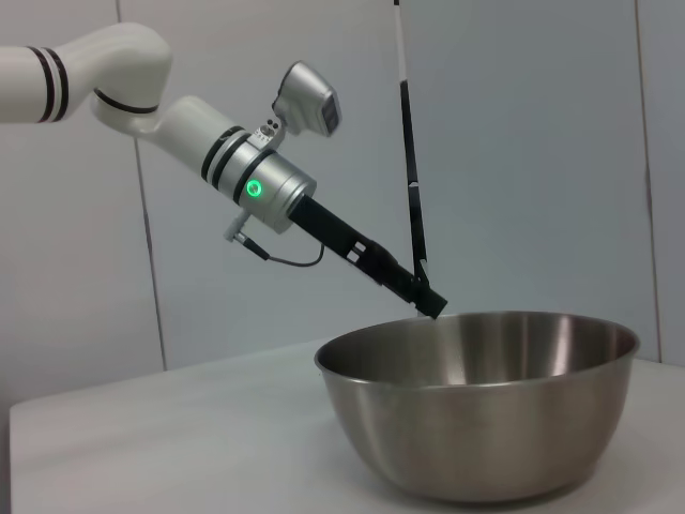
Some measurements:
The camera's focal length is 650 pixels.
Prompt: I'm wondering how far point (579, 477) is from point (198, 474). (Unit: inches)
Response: 10.9 in or so.

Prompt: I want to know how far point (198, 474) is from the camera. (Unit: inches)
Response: Close to 19.6 in.

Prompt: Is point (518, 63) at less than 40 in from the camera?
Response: Yes.

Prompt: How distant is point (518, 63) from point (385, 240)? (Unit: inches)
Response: The distance is about 13.2 in.

